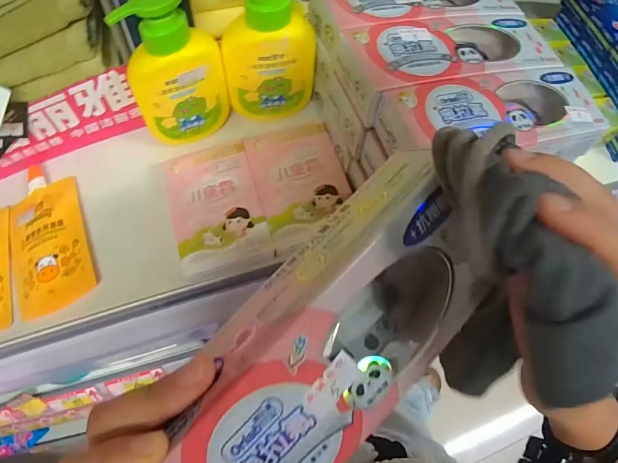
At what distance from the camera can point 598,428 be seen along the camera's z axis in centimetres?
20.6

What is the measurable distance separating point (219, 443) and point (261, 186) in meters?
0.228

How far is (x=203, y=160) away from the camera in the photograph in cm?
33.6

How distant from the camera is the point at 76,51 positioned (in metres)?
0.259

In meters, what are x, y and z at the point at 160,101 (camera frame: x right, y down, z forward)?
(-0.106, -0.095, 0.298)

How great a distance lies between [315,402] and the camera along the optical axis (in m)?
0.134

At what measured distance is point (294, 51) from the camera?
29.9cm

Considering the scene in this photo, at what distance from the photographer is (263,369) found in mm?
125

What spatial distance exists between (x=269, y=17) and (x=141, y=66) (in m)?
0.091

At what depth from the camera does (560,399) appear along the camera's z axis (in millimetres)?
121

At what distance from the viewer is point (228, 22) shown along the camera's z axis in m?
0.297

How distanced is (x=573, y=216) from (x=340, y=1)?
8.95 inches

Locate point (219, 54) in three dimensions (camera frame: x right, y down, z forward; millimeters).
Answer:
(-64, -128, 299)

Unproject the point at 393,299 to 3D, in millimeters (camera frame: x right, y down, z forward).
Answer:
(33, 26, 171)

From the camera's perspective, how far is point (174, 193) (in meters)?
0.325
